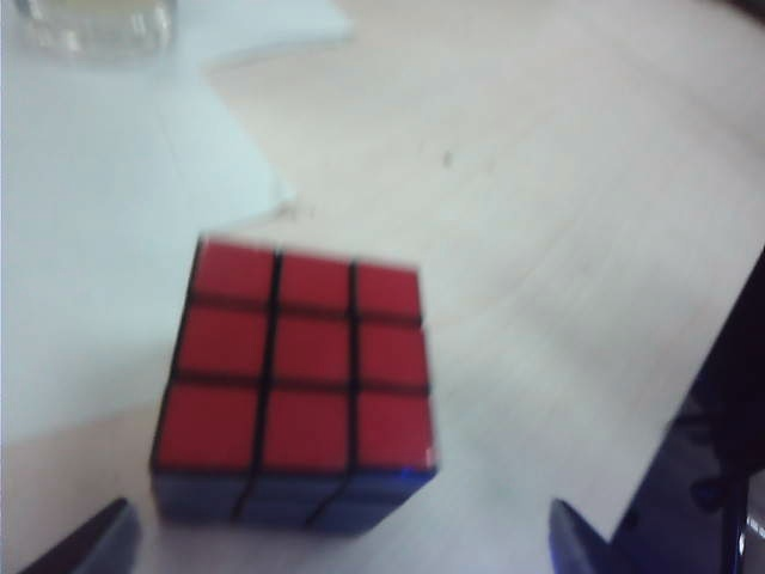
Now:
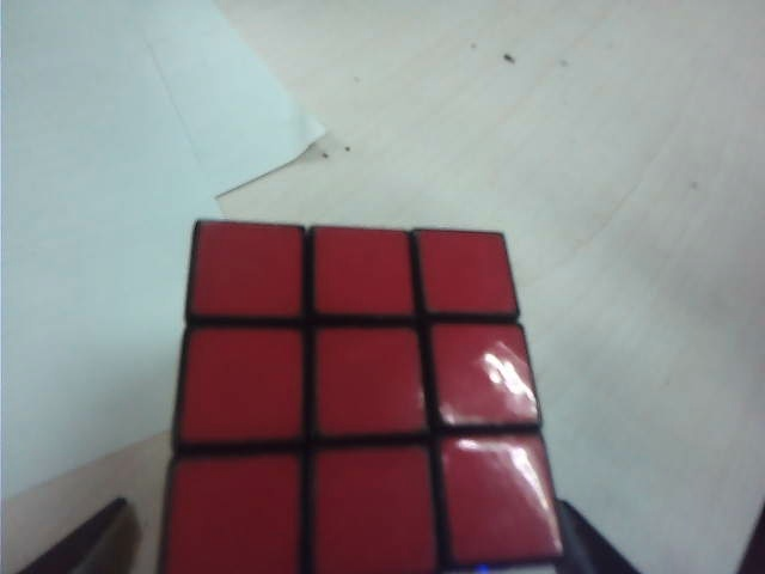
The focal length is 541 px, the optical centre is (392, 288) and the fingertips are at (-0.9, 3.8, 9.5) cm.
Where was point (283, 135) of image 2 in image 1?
[261, 195]
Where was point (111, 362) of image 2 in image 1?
[106, 350]
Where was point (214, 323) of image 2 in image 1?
[207, 302]
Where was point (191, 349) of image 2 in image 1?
[191, 314]
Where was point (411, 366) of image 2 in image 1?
[342, 346]
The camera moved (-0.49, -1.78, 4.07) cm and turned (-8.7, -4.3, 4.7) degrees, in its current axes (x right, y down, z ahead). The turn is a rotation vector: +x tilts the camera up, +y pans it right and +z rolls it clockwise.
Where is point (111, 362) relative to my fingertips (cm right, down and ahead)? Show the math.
Same point in image 1: (106, 350)
Lens distortion: small
Corrected for the turn = (106, 350) rotated by (8.7, 4.3, -4.7) degrees = (161, 287)
Shift in y = 287 − 362 = -75 px
Pixels from centre = 287 − 288 = -1 px
Depth = (focal length × move down − pixels from centre × move ahead) ÷ shift = (541 × (-1.78) − (-1) × 4.07) ÷ (-75) = (-962.98 − (-4.07)) ÷ (-75) = -958.91 ÷ (-75) = 12.8 cm
Right of the camera = (x − centre x) × depth ÷ focal length = (111 − 392) × 12.8 ÷ 541 = -6.6 cm
Down from the camera = (y − centre y) × depth ÷ focal length = (362 − 288) × 12.8 ÷ 541 = 1.8 cm
From the fingertips = (right, down, depth) − fingertips = (-6.6, 1.8, 12.8) − (-0.9, 3.8, 9.5) = (-5.7, -2.0, 3.3) cm
If I closed now, would that point be between the fingertips? no
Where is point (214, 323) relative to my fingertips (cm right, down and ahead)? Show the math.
Same point in image 1: (207, 302)
Lens distortion: small
Corrected for the turn = (207, 302) rotated by (8.7, 4.3, -4.7) degrees = (249, 233)
Shift in y = 233 − 323 = -90 px
Pixels from centre = 233 − 288 = -55 px
Depth = (focal length × move down − pixels from centre × move ahead) ÷ shift = (541 × (-1.78) − (-55) × 4.07) ÷ (-90) = (-962.98 − (-223.85)) ÷ (-90) = -739.13 ÷ (-90) = 8.2 cm
Right of the camera = (x − centre x) × depth ÷ focal length = (214 − 392) × 8.2 ÷ 541 = -2.7 cm
Down from the camera = (y − centre y) × depth ÷ focal length = (323 − 288) × 8.2 ÷ 541 = 0.5 cm
From the fingertips = (right, down, depth) − fingertips = (-2.7, 0.5, 8.2) − (-0.9, 3.8, 9.5) = (-1.8, -3.3, -1.3) cm
If I closed now, would that point be between the fingertips? no
